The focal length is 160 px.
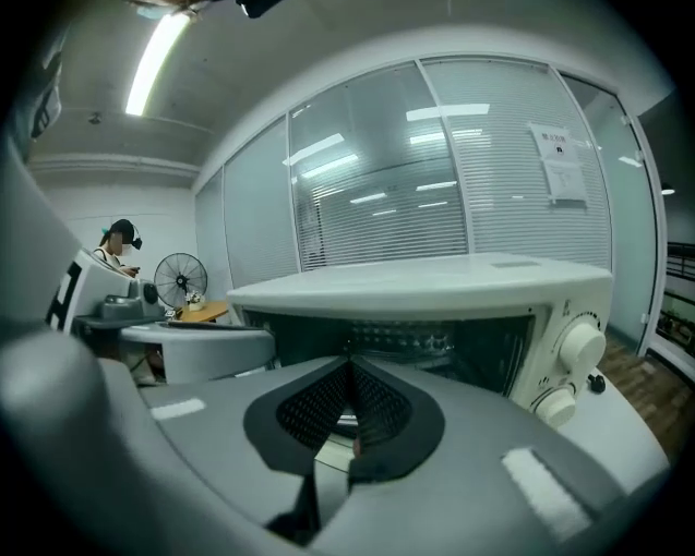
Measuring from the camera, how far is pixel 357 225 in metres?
0.959

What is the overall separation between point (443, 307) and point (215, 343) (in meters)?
0.143

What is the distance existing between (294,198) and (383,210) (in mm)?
681

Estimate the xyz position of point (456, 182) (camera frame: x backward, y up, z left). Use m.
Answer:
(-0.676, 0.489, -0.557)

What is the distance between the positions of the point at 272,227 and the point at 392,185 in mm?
972

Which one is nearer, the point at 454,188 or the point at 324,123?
the point at 454,188

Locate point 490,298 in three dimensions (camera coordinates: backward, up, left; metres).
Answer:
(-0.082, -0.013, -0.088)

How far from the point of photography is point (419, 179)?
2.483 ft

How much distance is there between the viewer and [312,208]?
1.074 meters

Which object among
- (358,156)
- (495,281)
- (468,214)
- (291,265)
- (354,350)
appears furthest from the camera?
(291,265)

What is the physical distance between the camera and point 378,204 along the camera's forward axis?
88.3 centimetres

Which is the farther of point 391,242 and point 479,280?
point 391,242

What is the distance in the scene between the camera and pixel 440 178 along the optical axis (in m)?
0.708

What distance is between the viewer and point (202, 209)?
1.847 metres

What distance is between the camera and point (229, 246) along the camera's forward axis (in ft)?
5.225

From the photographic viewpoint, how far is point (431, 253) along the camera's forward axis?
2.639ft

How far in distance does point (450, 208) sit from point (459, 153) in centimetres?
31.7

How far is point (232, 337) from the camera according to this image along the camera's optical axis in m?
0.089

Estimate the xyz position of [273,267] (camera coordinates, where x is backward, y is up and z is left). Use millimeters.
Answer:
(-1324, 87, 627)

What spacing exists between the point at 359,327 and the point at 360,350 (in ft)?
0.224

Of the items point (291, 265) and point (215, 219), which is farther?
point (215, 219)

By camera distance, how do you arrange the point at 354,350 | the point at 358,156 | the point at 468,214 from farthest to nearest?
1. the point at 358,156
2. the point at 468,214
3. the point at 354,350

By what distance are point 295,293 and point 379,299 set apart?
0.259ft
